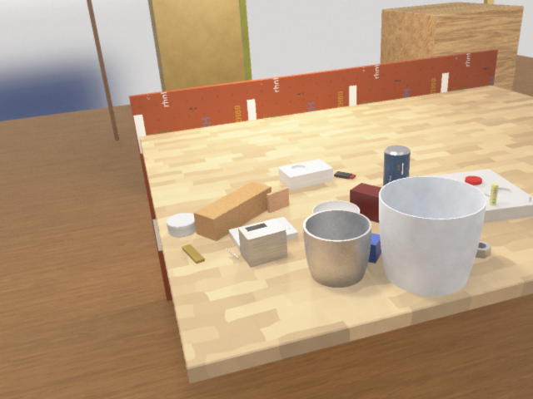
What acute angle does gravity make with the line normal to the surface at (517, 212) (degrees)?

90

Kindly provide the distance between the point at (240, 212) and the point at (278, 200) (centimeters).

10.6

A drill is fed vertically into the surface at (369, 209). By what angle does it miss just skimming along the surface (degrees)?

0

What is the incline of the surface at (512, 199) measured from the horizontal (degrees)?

1

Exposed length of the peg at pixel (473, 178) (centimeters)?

0.8

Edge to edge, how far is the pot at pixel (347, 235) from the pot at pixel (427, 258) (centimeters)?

1.3

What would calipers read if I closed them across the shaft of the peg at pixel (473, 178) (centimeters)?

3.6

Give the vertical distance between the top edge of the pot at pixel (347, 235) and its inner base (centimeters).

9.3

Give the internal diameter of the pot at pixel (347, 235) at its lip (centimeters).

10.7

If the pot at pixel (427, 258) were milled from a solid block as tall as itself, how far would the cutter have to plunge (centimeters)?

14.3

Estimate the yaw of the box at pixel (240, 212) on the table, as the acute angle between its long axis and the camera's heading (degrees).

41

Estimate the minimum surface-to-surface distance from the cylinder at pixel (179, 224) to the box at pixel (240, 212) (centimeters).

0.7

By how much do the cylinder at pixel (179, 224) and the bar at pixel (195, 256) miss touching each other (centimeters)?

4.3

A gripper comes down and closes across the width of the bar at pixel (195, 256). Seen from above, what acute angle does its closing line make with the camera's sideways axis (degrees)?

30

